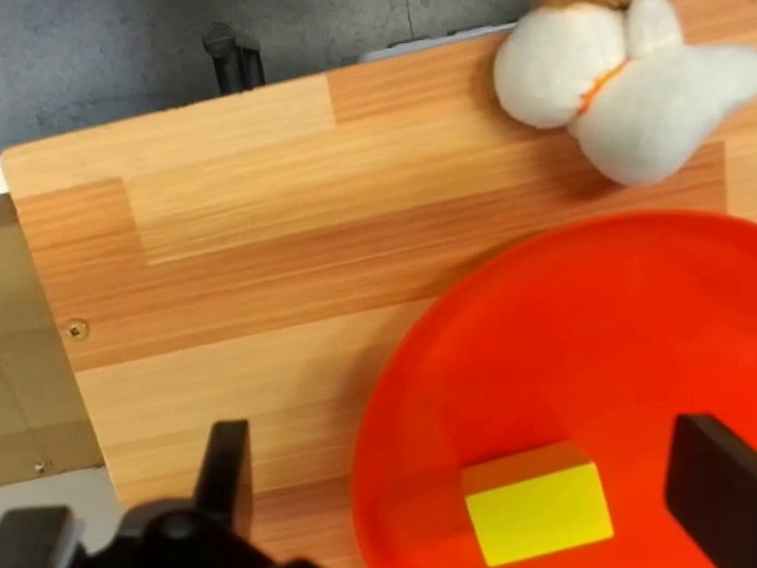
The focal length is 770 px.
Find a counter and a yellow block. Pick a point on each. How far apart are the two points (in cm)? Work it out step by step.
Counter: pixel (249, 222), depth ≈ 25.1 cm
Yellow block: pixel (539, 515), depth ≈ 24.5 cm
Difference in the image plane ≈ 13.2 cm
Depth difference = 25.1 − 24.5 = 0.6 cm
Straight-line distance = √(difference in the image plane² + depth difference²) = √(13.2² + 0.6²) = 13.2 cm
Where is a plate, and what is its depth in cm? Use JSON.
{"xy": [637, 328], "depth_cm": 26.3}
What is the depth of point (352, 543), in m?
0.297
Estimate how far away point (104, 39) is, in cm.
78.1
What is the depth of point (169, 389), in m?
0.273
